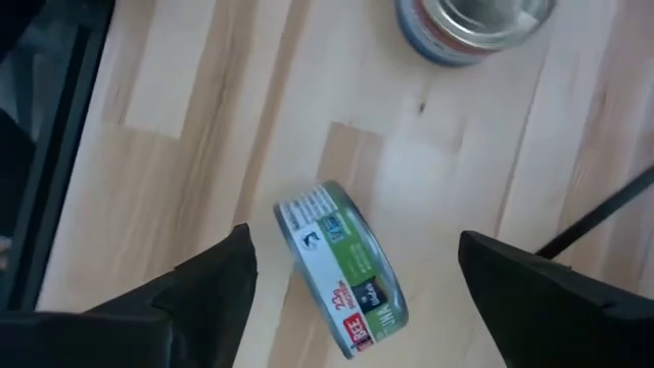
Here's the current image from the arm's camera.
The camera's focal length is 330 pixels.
### Scanning the photo from its right edge to its left, does the centre come before or after the ringed lid?
after

### Should a centred tool travel towards or away from the left side of the frame to grab the ringed lid?
away from

